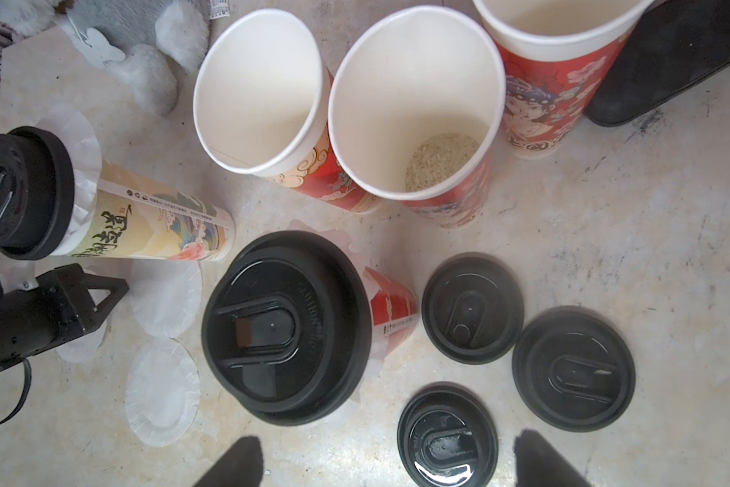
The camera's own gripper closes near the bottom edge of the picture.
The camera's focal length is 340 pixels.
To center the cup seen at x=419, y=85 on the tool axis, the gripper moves 0.8 inches right and 3.5 inches up.
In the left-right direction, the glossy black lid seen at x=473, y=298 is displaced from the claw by 3.0 inches right.
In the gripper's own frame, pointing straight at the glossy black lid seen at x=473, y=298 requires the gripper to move down.
